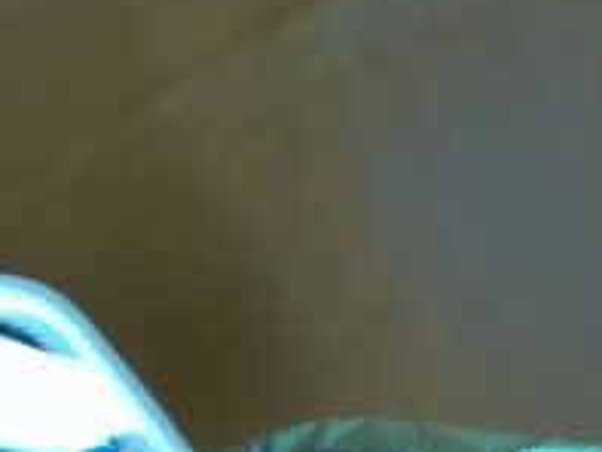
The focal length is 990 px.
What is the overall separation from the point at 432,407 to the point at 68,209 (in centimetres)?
11.7

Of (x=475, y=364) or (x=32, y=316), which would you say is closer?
(x=32, y=316)

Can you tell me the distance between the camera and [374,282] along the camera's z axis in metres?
0.24

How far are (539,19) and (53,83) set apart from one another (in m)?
0.14

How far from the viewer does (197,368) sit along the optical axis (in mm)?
281

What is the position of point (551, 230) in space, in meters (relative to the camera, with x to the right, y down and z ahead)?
(0.056, 0.001, 0.216)

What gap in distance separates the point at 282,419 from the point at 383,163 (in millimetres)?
82

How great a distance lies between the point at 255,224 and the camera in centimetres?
25.6

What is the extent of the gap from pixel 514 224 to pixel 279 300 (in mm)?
69

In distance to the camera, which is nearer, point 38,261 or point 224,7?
point 224,7

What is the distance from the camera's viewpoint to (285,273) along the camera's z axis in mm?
256

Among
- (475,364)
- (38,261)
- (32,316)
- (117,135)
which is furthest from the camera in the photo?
(38,261)

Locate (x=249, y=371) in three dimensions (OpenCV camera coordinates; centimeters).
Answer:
(-1.4, 4.0, 27.2)

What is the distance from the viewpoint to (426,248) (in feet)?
0.77

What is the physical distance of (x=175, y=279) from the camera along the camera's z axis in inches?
10.80

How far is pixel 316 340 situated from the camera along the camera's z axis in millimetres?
258

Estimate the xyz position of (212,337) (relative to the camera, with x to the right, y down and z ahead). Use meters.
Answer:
(-0.024, 0.031, 0.274)

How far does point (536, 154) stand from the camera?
0.21 metres

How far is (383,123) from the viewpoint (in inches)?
9.03

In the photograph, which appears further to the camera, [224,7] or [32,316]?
[224,7]

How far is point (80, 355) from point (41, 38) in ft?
0.36

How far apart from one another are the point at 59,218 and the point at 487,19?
0.14 meters

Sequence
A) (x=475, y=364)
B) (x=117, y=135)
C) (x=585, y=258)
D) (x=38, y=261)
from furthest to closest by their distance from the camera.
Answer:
(x=38, y=261) → (x=117, y=135) → (x=475, y=364) → (x=585, y=258)
